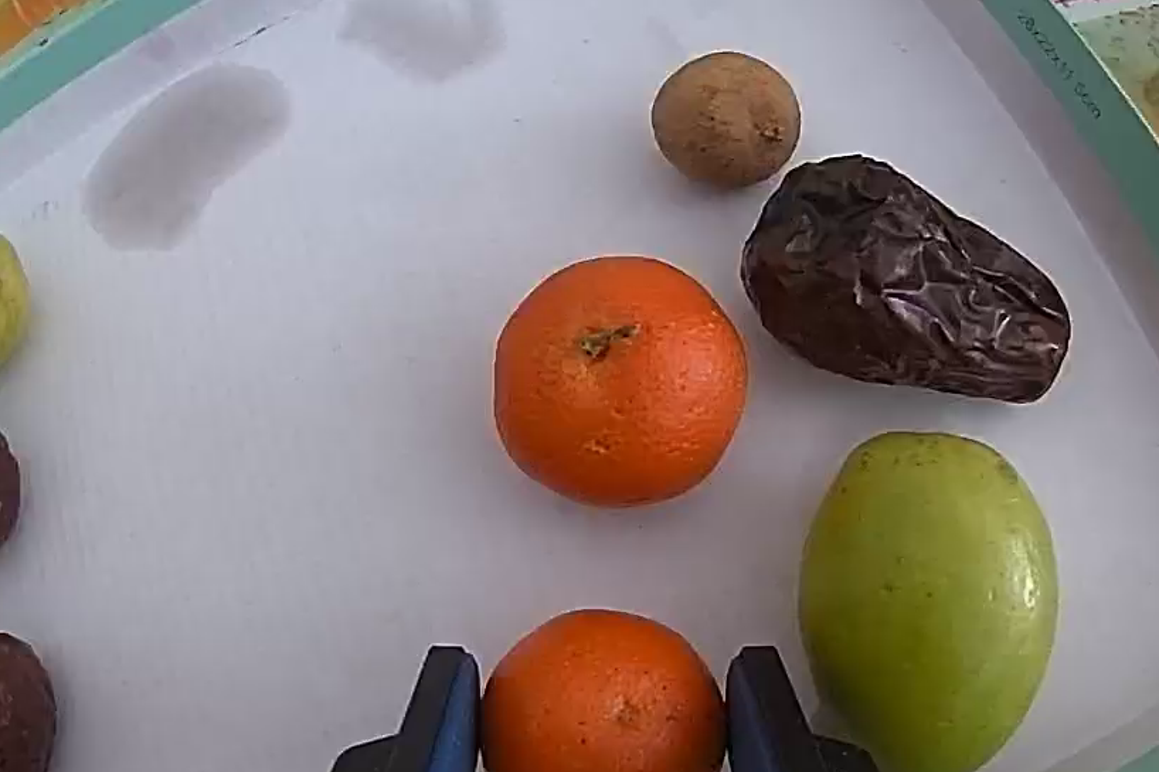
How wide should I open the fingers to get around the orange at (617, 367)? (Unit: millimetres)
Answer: approximately 37 millimetres
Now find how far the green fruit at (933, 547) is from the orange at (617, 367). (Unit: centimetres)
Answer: approximately 4.9 centimetres
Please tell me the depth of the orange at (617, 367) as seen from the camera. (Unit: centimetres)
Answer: approximately 12.0 centimetres
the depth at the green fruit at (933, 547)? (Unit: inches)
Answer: approximately 4.2 inches
